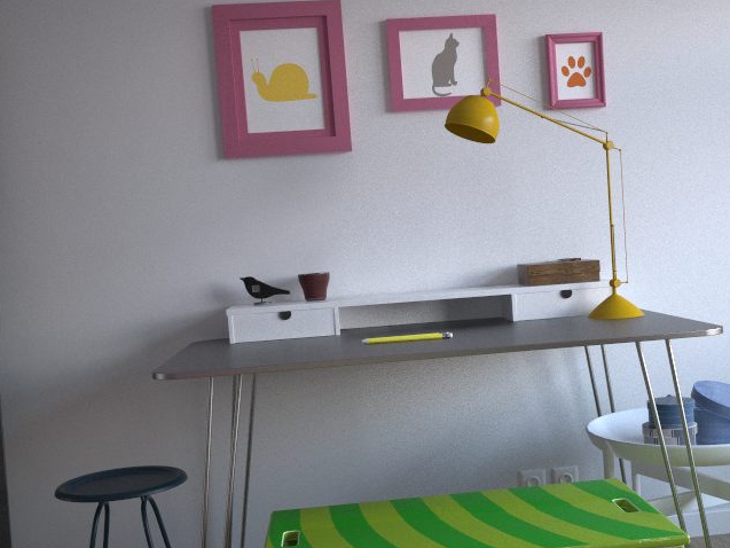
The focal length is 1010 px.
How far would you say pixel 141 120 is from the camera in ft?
10.00

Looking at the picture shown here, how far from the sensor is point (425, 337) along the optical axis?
8.42ft

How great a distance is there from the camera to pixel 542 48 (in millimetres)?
3083

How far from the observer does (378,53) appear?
3066 mm

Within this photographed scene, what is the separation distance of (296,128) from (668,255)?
1207mm

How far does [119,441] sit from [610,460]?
145 centimetres

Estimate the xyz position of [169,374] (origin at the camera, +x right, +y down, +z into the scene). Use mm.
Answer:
(-429, 222, 2261)

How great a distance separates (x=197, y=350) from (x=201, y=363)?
354mm

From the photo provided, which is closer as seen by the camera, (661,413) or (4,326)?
(661,413)

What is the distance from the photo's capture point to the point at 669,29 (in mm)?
3094

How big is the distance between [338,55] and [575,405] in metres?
1.28

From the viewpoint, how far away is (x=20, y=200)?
3.04 metres

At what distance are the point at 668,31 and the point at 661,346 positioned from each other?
0.97 metres

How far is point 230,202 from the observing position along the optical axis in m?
3.06

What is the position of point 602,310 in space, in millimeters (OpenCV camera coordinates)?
(662, 100, 2792)

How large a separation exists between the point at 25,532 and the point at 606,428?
175cm

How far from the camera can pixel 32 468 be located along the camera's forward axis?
306 centimetres

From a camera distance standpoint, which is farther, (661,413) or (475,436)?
(475,436)

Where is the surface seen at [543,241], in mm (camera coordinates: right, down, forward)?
(550, -101, 3100)

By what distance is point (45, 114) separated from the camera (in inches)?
120
